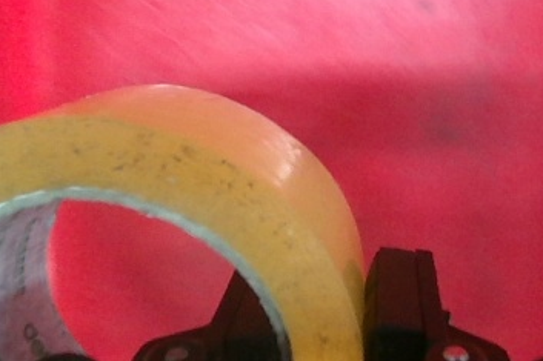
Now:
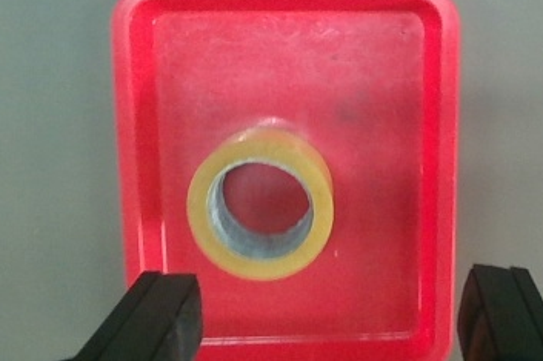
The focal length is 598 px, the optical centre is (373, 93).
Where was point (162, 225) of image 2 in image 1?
hidden
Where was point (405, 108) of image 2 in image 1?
out of view
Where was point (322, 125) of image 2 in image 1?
[389, 148]
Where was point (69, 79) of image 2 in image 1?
out of view
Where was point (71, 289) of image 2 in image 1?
out of view
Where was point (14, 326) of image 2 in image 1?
out of view
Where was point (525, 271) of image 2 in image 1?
on the gripper
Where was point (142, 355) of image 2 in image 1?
on the gripper
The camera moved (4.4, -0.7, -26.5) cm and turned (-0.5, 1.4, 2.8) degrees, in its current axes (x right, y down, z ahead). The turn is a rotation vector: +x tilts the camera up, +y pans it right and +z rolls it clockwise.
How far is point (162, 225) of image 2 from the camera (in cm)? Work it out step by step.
Match in image 1: hidden, so can't triangulate
Depth ≈ 49.6 cm
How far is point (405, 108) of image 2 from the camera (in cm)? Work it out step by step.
Match in image 1: out of view, so can't triangulate
Depth ≈ 49.6 cm
